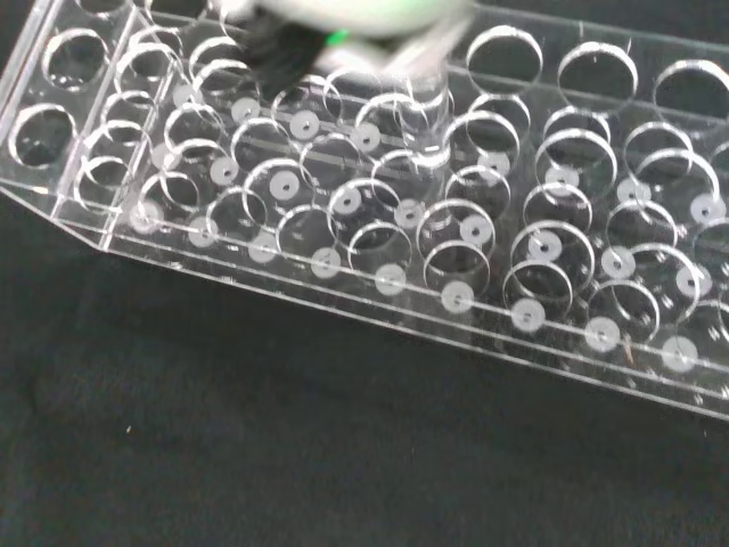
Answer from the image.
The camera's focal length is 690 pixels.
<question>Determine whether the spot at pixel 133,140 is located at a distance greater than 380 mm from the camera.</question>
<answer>no</answer>
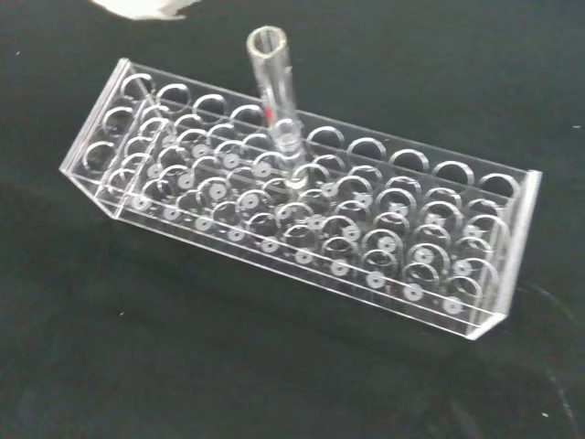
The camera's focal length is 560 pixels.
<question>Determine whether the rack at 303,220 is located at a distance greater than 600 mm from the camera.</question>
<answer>no</answer>
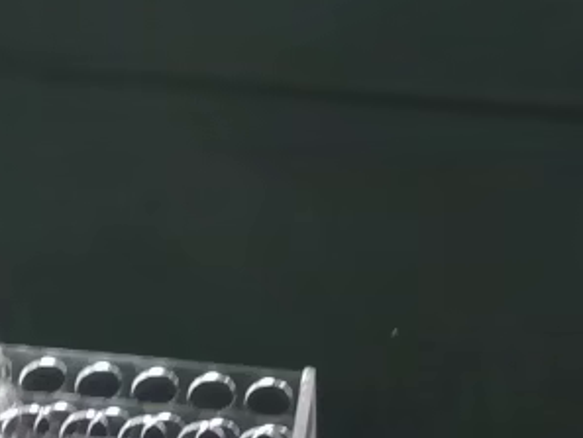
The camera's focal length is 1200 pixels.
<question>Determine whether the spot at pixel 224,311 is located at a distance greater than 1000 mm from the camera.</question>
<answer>no</answer>
